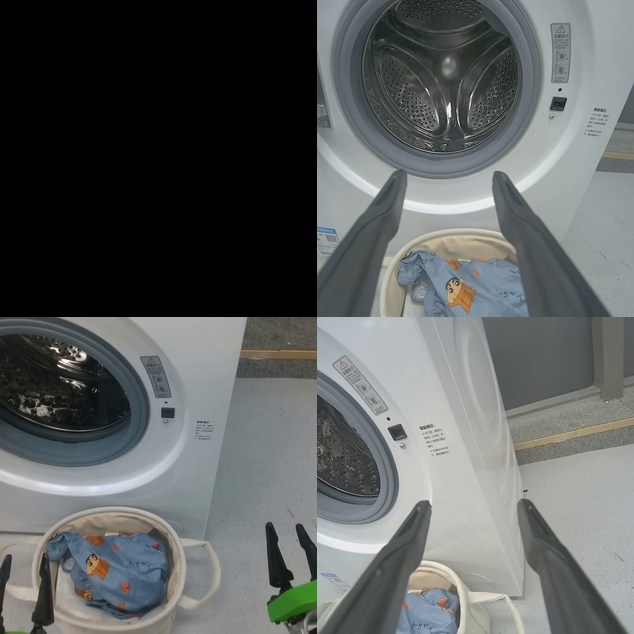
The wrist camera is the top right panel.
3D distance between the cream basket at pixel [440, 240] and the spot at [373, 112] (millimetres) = 307
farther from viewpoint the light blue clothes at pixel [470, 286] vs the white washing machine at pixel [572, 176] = white washing machine
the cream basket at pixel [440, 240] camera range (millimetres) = 469
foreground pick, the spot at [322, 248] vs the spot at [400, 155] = spot at [400, 155]
